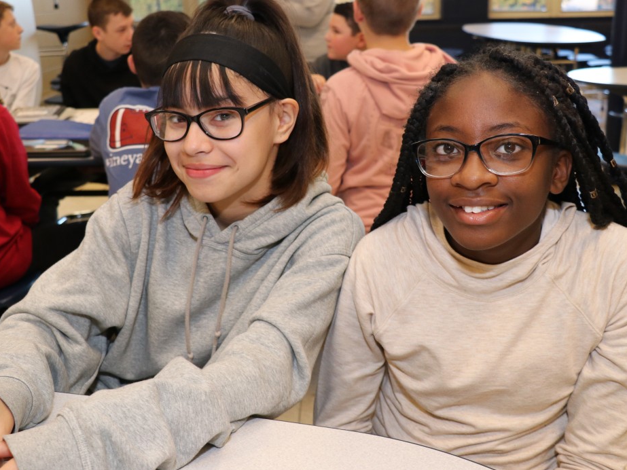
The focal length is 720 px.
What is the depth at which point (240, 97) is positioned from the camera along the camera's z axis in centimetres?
113

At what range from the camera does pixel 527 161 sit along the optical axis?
1.03 meters

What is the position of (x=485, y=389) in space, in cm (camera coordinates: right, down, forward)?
(26, 24, 111)

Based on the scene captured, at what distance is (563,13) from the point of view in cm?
840

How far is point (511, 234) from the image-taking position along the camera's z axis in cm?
107

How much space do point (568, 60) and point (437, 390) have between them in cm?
591

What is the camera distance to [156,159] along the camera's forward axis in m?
1.24

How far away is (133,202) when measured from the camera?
1.21m

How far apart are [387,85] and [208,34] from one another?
1261 mm

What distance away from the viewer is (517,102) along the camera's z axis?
3.36 feet

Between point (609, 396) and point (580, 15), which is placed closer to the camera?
point (609, 396)

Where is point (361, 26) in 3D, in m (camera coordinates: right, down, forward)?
(0.17, -0.74, 2.55)

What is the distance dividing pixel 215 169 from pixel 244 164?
5 centimetres

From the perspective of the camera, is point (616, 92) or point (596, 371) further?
point (616, 92)

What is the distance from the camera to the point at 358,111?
2.30m

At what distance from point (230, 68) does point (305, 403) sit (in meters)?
1.44

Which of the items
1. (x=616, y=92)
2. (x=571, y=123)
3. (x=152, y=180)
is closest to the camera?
(x=571, y=123)

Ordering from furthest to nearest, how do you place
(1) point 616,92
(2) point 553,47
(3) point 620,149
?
(2) point 553,47 > (3) point 620,149 > (1) point 616,92

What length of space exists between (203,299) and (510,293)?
1.62 feet

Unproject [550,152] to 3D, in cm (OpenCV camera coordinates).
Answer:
(35, -12, 106)

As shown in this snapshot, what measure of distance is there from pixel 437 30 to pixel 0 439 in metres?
8.04

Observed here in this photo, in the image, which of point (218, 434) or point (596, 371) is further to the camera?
point (596, 371)

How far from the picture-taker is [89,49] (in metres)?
4.07
